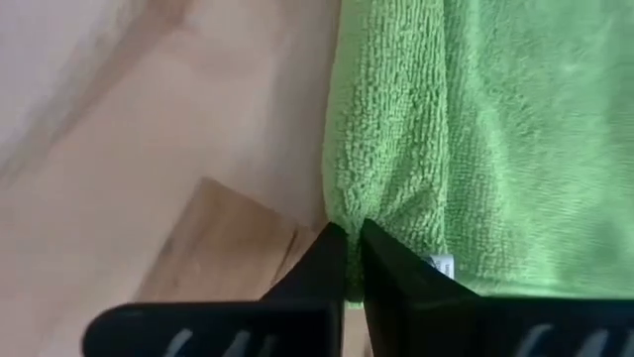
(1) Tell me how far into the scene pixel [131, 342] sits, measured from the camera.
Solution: 3.6 cm.
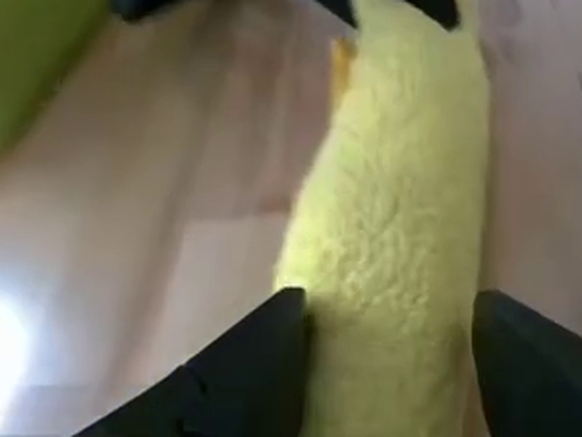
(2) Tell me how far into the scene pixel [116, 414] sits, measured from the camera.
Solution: 6.5 cm.
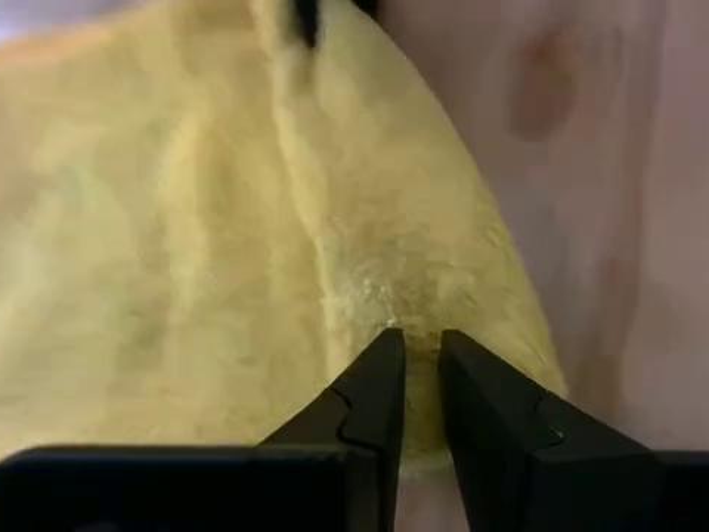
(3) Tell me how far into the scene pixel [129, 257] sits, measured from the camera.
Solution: 14.7 cm.
